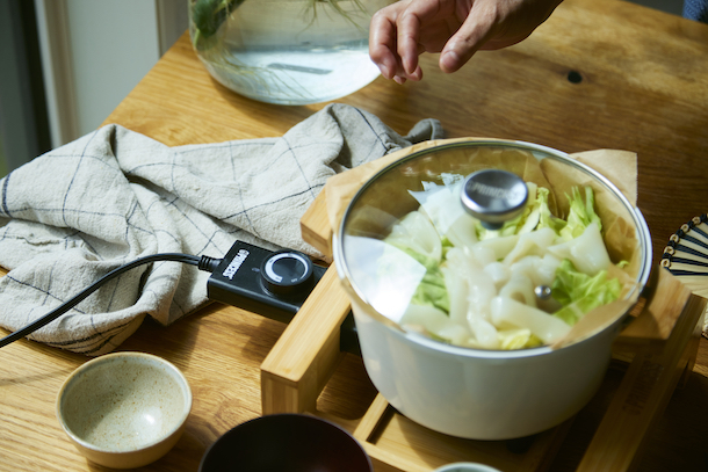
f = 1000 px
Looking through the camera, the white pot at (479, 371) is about 65.2 centimetres away.
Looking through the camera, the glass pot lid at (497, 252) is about 69.8 centimetres away.
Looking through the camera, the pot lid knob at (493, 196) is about 65.0 centimetres away.
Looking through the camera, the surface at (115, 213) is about 96.3 centimetres away.
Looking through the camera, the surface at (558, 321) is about 66.1 centimetres away.
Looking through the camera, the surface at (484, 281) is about 67.9 centimetres away.
